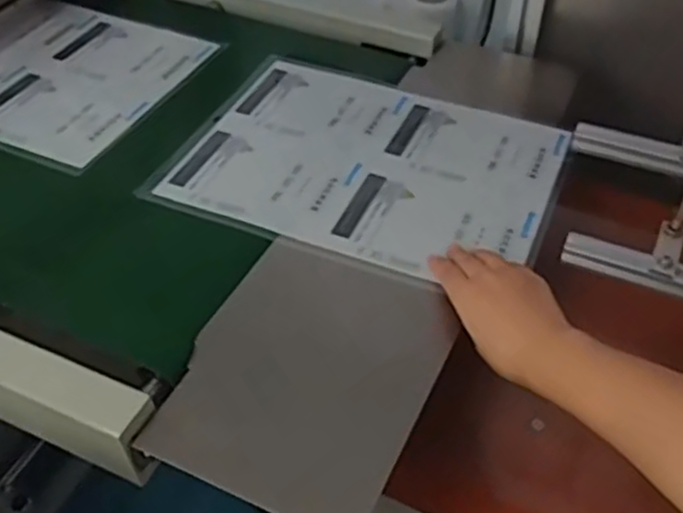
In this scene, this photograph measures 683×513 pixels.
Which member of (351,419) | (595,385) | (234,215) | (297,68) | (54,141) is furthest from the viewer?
(297,68)

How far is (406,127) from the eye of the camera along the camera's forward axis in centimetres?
80.8

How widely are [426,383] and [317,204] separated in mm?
230

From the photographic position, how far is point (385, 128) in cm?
80.8

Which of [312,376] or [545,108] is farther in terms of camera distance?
[545,108]

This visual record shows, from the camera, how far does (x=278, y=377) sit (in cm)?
56.0

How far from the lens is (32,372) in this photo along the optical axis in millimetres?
555

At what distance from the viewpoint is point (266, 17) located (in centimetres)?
102.2

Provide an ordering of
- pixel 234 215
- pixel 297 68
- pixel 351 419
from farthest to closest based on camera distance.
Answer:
pixel 297 68 > pixel 234 215 > pixel 351 419

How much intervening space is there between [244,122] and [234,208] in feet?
0.516

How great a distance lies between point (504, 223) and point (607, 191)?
25.8 cm

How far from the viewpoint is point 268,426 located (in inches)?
20.95

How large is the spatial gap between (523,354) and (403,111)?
39.4cm

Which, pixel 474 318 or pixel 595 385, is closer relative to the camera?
pixel 595 385

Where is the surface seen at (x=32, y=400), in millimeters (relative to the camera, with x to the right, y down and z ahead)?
(-233, 109, 546)

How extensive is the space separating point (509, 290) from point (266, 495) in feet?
0.763

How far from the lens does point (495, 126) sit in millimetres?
808

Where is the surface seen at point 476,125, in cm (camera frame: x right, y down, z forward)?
(15.1, -14.7, 81.4)

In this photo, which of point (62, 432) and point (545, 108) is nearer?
point (62, 432)

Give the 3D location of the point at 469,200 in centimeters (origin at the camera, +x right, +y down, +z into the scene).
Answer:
(12.8, -5.6, 72.1)

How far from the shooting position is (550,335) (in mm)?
518

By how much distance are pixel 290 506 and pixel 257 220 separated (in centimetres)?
29.2

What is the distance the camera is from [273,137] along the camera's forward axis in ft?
2.615
